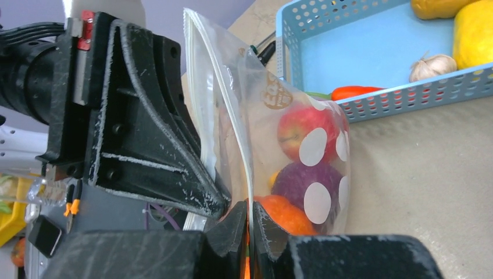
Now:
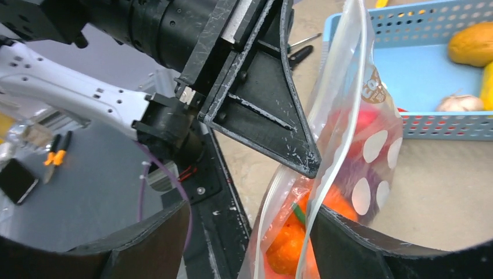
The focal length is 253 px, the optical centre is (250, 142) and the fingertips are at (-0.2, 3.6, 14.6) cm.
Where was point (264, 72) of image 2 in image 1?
[141, 118]
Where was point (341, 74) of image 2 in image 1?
[209, 103]
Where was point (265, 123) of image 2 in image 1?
[155, 172]
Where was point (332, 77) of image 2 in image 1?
[202, 108]
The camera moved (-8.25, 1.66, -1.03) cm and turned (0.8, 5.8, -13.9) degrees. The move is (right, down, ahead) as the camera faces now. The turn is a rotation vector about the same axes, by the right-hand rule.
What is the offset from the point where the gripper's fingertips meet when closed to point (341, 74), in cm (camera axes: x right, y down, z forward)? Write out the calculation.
Same point in image 1: (209, 103)
Lens distortion: small
Without the rotation = (209, 103) rotated by (-0.8, -5.8, 13.9) degrees = (193, 94)
Disparity in x = 193 - 341 = -148 px
Pixels from centre = 193 - 250 = -57 px
Depth = (focal length * move right - pixels from centre * move ahead) / disparity = (253 * (-8.25) - (-57) * (-1.03)) / (-148) = (-2087.25 - 58.71) / (-148) = -2145.96 / (-148) = 14.5 cm
Right of the camera = (x - centre x) * depth / focal length = (341 - 250) * 14.5 / 253 = 5.2 cm
Down from the camera = (y - centre y) * depth / focal length = (74 - 142) * 14.5 / 253 = -3.9 cm
From the fingertips = (right, down, depth) - fingertips = (5.2, -3.9, 14.5) - (-0.2, 3.6, 14.6) = (5.4, -7.5, -0.1) cm
Between the fingers? no
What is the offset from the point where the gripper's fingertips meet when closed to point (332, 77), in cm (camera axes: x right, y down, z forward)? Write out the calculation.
Same point in image 1: (202, 108)
Lens distortion: small
Without the rotation = (202, 108) rotated by (-0.8, -5.8, 13.9) degrees = (185, 97)
Disparity in x = 185 - 332 = -147 px
Pixels from centre = 185 - 250 = -65 px
Depth = (focal length * move right - pixels from centre * move ahead) / disparity = (253 * (-8.25) - (-65) * (-1.03)) / (-147) = (-2087.25 - 66.95) / (-147) = -2154.2 / (-147) = 14.7 cm
Right of the camera = (x - centre x) * depth / focal length = (332 - 250) * 14.7 / 253 = 4.8 cm
Down from the camera = (y - centre y) * depth / focal length = (77 - 142) * 14.7 / 253 = -3.8 cm
From the fingertips = (right, down, depth) - fingertips = (4.8, -3.8, 14.7) - (-0.2, 3.6, 14.6) = (5.0, -7.4, 0.1) cm
Between the fingers? no
